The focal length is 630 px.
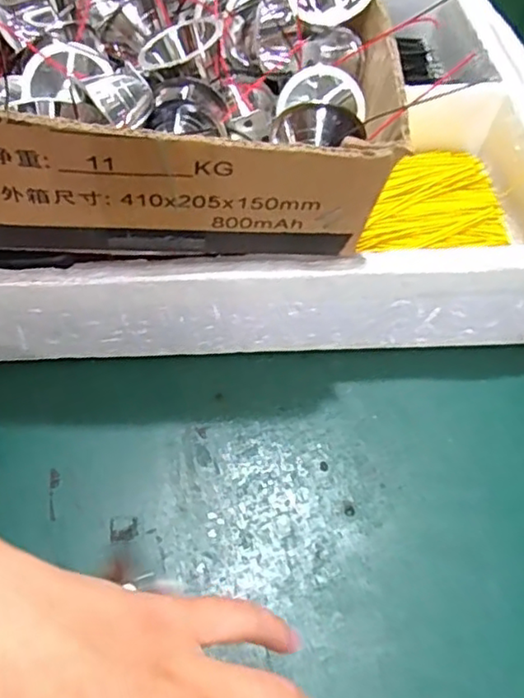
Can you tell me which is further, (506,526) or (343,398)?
(343,398)

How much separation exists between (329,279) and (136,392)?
0.434 feet

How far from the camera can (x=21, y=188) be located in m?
0.265

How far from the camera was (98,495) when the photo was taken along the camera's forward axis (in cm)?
33.6

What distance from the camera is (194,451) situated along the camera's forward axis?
1.158ft

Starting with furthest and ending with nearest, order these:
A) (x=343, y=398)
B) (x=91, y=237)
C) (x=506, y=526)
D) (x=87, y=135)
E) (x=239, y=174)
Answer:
(x=343, y=398), (x=506, y=526), (x=91, y=237), (x=239, y=174), (x=87, y=135)

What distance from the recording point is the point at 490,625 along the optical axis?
0.318 m

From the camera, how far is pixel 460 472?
0.359 meters

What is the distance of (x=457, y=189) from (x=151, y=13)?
220 mm

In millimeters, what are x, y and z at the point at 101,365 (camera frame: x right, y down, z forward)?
(-99, 9, 377)

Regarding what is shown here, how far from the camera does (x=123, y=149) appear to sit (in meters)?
0.246

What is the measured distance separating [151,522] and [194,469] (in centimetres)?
3.6

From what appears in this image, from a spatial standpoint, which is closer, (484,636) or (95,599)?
(95,599)

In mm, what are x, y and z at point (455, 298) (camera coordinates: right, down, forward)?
(103, -29, 354)

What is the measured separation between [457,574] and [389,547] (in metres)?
0.034

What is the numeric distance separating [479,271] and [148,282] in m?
0.170

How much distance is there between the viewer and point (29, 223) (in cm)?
28.5

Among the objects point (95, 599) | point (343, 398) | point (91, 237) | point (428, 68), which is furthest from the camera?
point (428, 68)

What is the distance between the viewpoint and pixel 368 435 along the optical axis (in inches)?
14.44

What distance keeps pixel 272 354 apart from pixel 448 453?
11.2 cm

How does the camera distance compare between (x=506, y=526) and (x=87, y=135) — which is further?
(x=506, y=526)

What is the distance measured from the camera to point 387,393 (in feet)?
1.254

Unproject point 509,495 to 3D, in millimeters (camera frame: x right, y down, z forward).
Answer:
(128, 76, 354)
